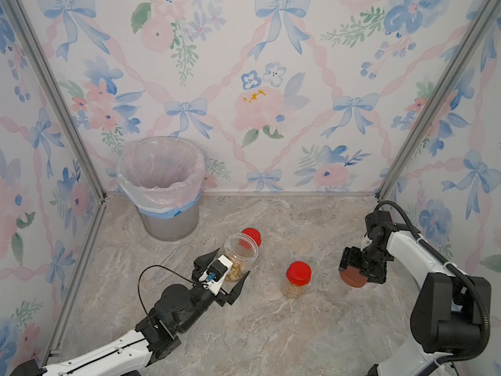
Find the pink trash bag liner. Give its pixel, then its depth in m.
(163, 176), 1.069 m
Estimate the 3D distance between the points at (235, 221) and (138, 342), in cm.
66.4
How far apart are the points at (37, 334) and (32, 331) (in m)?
0.03
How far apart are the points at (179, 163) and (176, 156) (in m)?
0.03
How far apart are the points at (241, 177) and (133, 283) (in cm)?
58.8
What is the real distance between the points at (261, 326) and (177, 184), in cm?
49.4
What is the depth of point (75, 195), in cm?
108.8
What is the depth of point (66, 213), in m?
1.02
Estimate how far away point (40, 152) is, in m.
0.87
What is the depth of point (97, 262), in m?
1.03
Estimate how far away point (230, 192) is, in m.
1.26
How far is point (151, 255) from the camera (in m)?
1.05
